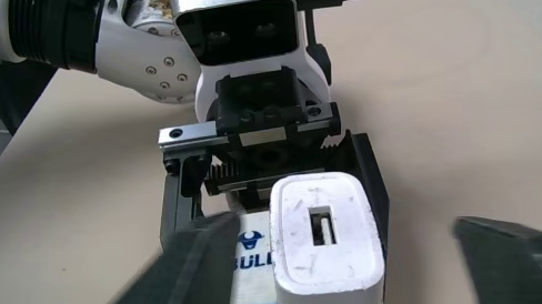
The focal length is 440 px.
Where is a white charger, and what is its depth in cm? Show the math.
Pixel: (327, 252)
Edges: (277, 294), (382, 283)
Span in pixels = sqrt((382 - 277)^2 + (294 - 283)^2) = 106 px
Physical span ≈ 2.3 cm
Depth = focal length * physical span / span in pixels = 440 * 2.3 / 106 = 9.5 cm
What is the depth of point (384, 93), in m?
0.30
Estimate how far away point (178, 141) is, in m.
0.17
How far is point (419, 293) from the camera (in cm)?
18.0
